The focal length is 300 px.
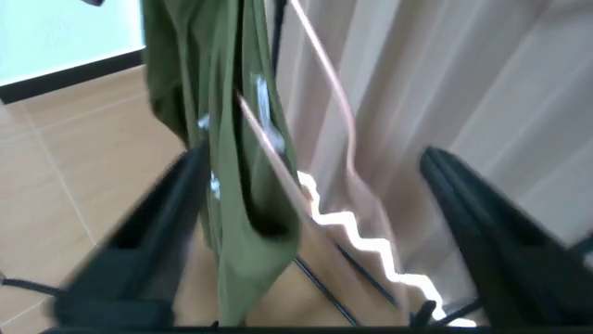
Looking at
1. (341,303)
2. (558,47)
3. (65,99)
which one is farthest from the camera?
(65,99)

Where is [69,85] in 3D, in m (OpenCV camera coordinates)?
(-1.177, -0.425, 1.524)

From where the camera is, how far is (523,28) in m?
0.501

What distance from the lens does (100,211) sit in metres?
1.116

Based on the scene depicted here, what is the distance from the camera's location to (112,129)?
4.516 ft

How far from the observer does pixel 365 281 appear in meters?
1.050

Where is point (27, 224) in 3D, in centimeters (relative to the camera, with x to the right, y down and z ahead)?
(-96.5, 20.5, 105.3)

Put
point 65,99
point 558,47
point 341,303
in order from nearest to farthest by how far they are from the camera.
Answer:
1. point 558,47
2. point 341,303
3. point 65,99

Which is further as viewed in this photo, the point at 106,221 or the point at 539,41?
the point at 106,221

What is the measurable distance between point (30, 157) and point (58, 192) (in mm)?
257

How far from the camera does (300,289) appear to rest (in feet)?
3.312

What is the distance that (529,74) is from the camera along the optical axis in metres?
0.533

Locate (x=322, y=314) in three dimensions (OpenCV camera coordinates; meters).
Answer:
(0.087, 0.477, 0.967)

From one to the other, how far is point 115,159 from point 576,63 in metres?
1.473

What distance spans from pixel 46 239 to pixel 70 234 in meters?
0.075

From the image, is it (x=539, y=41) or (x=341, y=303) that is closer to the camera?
(x=539, y=41)

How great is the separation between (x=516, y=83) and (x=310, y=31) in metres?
0.519

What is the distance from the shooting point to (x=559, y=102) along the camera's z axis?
52.7 cm

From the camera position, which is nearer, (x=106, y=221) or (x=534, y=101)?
(x=534, y=101)

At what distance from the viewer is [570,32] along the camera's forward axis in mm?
468

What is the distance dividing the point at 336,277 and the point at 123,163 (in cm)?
98.7

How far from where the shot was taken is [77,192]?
1153mm

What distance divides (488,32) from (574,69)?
0.147m
